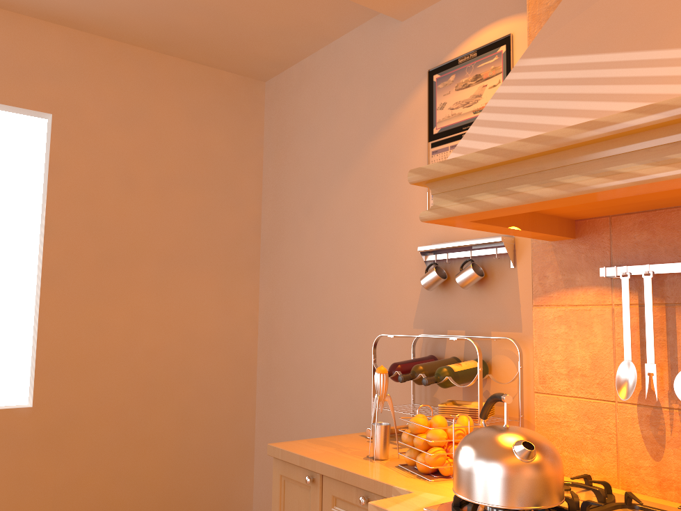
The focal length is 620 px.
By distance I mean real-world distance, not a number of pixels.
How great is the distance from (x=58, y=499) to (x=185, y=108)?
6.63ft

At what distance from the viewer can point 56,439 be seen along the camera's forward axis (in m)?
2.83

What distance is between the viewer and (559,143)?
3.90ft

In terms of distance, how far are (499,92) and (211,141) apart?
2.21 m

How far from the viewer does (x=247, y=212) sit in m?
3.51

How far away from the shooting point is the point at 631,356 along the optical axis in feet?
5.13

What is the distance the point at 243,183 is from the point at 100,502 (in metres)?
1.78

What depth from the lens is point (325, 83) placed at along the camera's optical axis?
3128mm

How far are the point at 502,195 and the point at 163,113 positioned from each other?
2398 millimetres

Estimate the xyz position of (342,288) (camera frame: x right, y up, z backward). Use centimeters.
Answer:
(1, -15, -288)

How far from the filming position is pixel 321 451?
2.02 m

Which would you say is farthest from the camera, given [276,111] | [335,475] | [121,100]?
[276,111]

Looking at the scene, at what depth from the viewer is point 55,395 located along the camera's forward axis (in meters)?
2.84

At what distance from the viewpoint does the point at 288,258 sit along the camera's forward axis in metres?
3.29

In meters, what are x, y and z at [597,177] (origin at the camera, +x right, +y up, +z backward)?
(0.48, 0.15, -1.15)

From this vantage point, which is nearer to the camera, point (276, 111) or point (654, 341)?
point (654, 341)

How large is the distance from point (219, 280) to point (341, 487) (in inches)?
70.1

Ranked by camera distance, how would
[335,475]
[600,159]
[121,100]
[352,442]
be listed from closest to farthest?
[600,159]
[335,475]
[352,442]
[121,100]

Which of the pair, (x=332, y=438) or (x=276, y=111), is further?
(x=276, y=111)

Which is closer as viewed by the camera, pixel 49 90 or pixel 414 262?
pixel 414 262

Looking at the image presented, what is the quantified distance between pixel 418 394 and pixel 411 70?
1341 mm

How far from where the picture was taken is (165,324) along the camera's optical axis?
3.17 meters

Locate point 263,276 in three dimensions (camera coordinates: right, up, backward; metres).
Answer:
(-0.43, -0.12, -3.49)
